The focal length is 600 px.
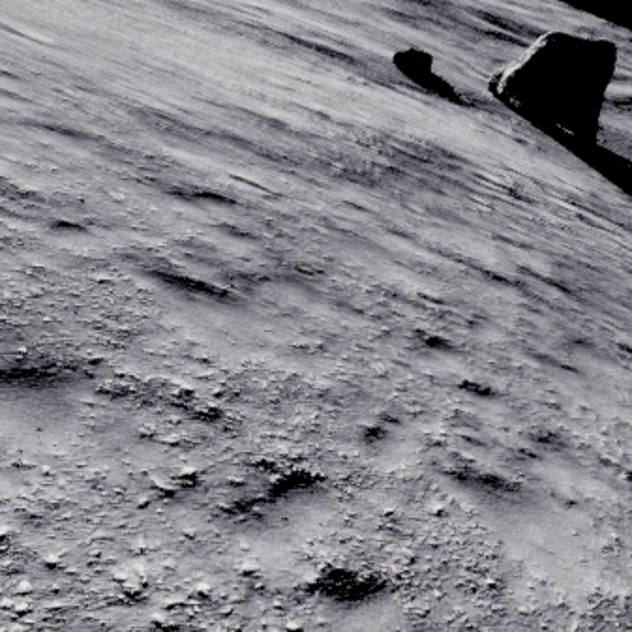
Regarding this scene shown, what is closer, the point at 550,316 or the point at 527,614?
the point at 527,614

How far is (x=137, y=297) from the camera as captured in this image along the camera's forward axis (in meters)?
6.65

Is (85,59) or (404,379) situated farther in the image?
(85,59)

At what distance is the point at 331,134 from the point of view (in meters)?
17.5

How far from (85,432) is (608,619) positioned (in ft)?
16.1

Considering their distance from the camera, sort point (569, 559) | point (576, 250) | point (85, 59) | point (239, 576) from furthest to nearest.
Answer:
point (576, 250) > point (85, 59) > point (569, 559) > point (239, 576)

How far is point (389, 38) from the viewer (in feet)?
156

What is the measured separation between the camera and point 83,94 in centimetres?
1180

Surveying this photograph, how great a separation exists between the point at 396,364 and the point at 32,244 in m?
4.21

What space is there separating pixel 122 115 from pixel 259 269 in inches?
199

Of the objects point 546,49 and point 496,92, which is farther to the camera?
point 496,92

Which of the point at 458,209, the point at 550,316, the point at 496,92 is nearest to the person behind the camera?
the point at 550,316

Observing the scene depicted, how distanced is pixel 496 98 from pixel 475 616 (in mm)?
44164

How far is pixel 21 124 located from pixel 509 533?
8.47 m

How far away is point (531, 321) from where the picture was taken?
10.8 meters

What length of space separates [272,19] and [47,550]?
36646mm

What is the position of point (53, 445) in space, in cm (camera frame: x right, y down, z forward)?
(-184, 95, 455)

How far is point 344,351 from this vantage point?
7464 mm

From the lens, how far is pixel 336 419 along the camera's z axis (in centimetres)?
619

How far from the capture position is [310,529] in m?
4.79

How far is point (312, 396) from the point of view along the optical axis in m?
6.36

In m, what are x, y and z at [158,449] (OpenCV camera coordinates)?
(-1.22, 1.08, 4.93)

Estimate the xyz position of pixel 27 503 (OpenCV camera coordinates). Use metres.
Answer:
(-1.84, 1.24, 4.10)
